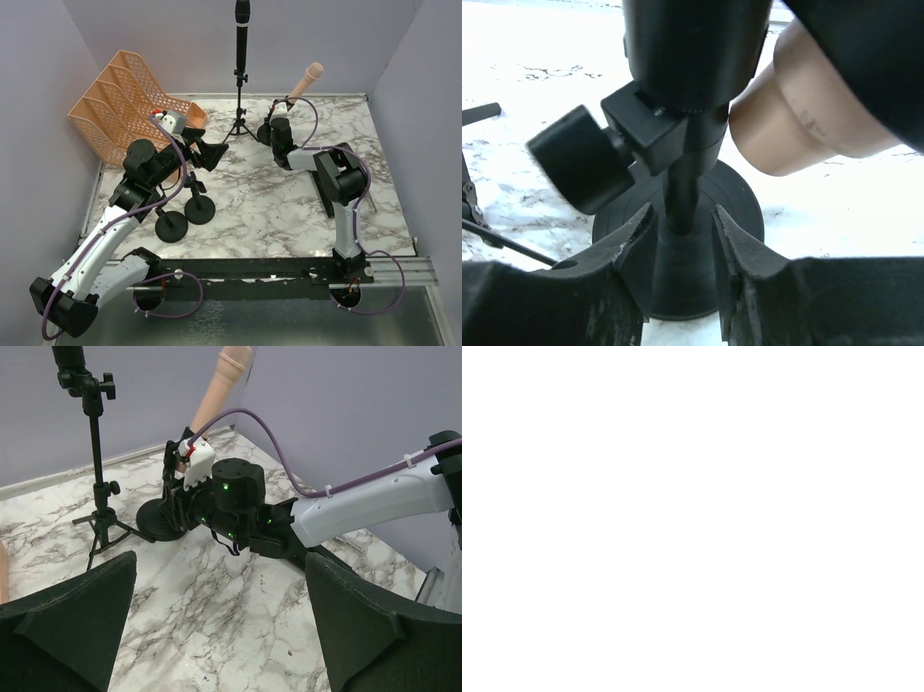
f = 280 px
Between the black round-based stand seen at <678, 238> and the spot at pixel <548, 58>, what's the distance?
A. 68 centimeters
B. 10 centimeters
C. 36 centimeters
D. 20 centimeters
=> D
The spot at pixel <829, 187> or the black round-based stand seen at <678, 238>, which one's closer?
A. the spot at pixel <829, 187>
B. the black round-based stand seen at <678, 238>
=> B
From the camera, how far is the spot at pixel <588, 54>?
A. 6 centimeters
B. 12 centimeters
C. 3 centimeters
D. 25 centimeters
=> D
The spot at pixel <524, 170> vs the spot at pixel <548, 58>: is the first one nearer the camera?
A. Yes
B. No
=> A
